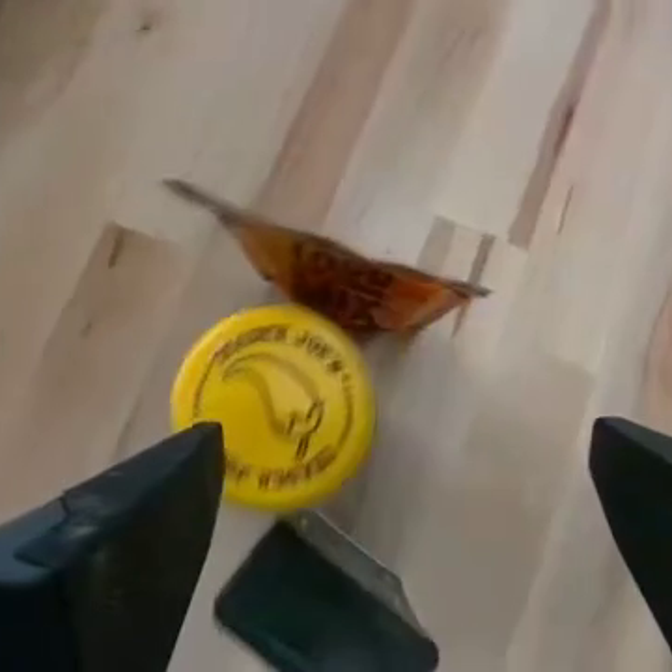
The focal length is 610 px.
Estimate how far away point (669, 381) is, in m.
0.257
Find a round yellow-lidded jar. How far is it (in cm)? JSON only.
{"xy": [273, 379], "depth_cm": 14.2}
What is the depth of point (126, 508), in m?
0.072
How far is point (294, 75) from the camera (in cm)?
27.6
